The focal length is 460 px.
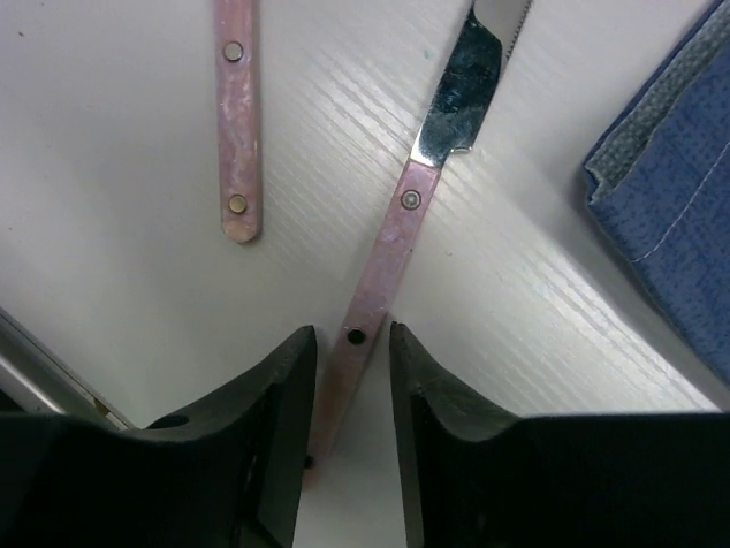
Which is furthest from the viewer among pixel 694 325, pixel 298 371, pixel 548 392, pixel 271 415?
pixel 548 392

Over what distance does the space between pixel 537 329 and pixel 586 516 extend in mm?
125

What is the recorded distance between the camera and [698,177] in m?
0.125

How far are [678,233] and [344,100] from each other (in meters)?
0.105

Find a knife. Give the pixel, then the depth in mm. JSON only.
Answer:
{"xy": [395, 246], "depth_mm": 149}

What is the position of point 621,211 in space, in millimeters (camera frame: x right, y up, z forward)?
(67, 16, 117)

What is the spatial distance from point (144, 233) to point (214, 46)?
0.217 feet

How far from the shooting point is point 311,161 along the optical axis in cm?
14.9

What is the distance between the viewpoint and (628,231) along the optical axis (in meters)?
0.118

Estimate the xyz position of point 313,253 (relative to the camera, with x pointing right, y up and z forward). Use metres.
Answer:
(-0.017, 0.007, 0.152)

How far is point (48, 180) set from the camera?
6.21 inches

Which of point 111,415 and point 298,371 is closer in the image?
point 298,371

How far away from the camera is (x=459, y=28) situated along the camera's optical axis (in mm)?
142

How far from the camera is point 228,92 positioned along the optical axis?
14.6 cm

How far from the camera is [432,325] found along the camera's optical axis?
15.0cm

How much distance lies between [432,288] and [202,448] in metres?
0.111

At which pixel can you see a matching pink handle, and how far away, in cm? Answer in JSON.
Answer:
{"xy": [237, 112], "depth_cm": 14.7}

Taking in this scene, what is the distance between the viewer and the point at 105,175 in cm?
15.6

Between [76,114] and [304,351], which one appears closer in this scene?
[304,351]
